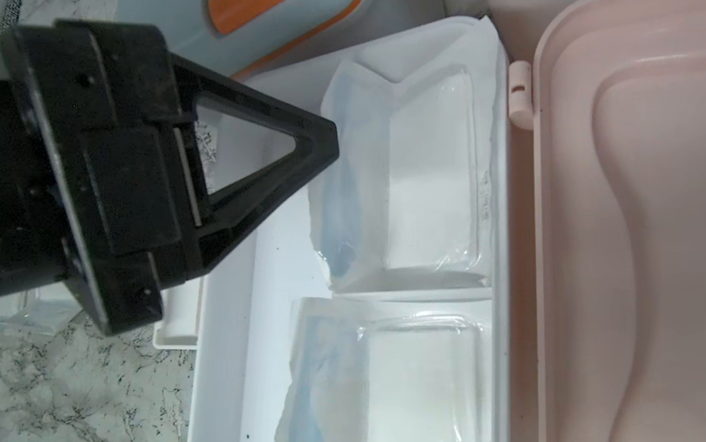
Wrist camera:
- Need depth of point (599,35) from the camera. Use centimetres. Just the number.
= 17.9
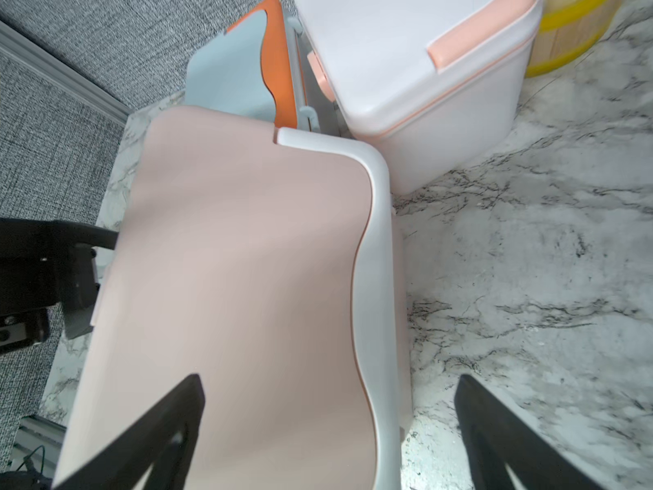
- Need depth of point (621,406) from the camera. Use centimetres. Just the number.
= 21.5
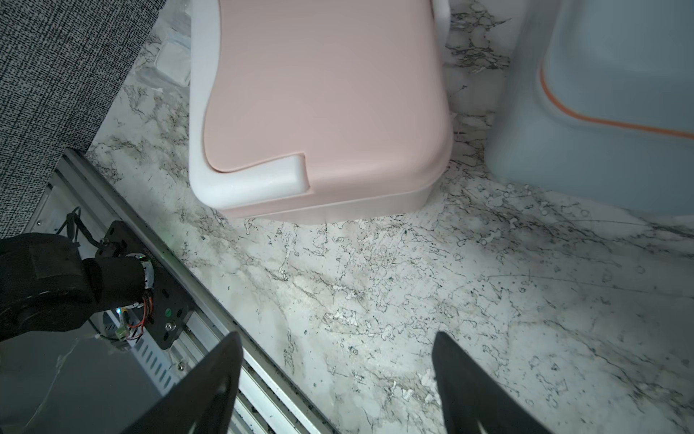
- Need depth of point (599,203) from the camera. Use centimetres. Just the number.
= 21.5
